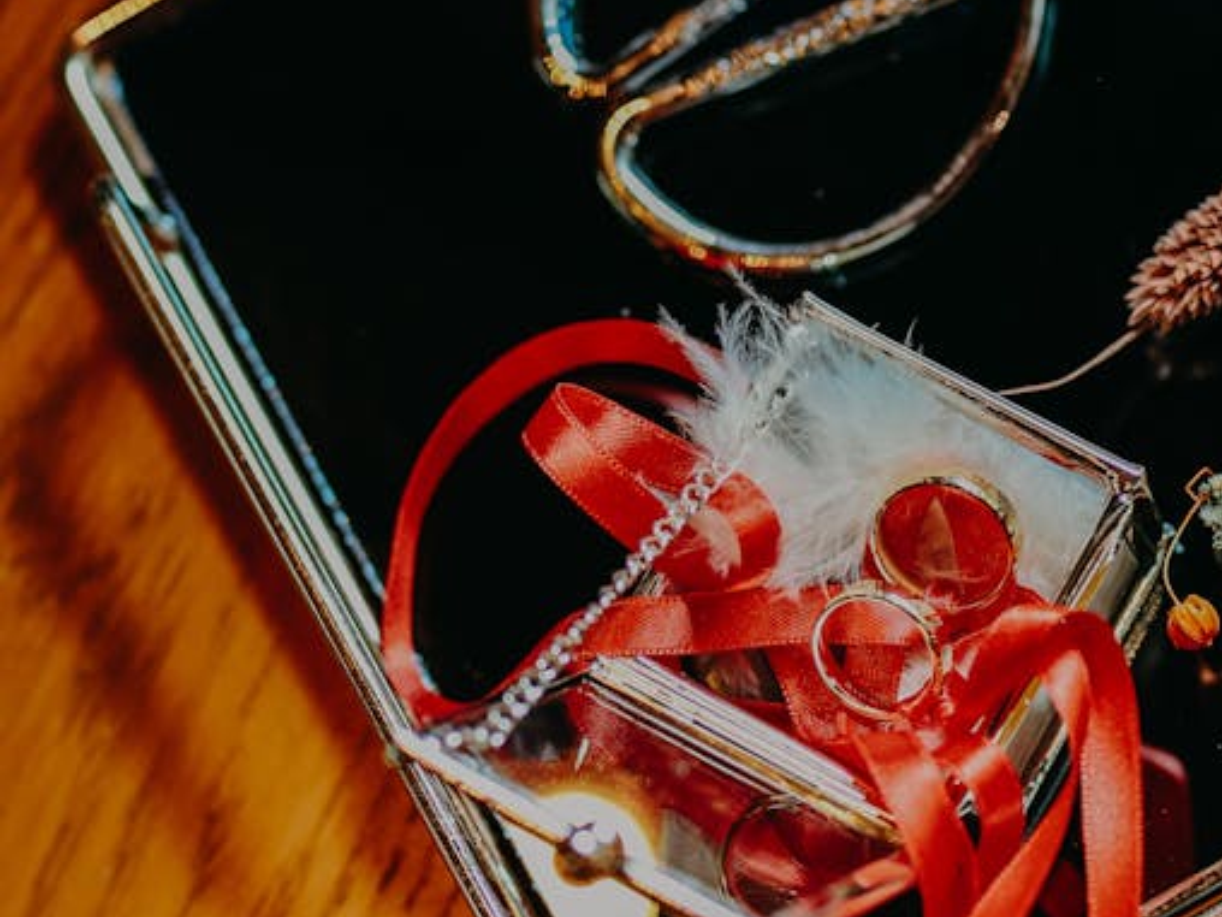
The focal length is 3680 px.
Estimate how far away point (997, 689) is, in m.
0.44
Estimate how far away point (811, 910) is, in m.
0.45
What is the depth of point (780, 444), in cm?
45.7
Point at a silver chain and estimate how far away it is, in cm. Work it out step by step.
Pixel: (595, 607)
Endpoints: (465, 754), (787, 393)
Apparent size = sqrt((787 - 465)**2 + (754 - 393)**2) = 484 px
Real size ~ 5.9 cm
Depth = focal length * real size / apparent size = 3680 * 5.9 / 484 = 44.9 cm
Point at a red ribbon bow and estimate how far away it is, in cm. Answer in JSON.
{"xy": [893, 752], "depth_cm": 44.1}
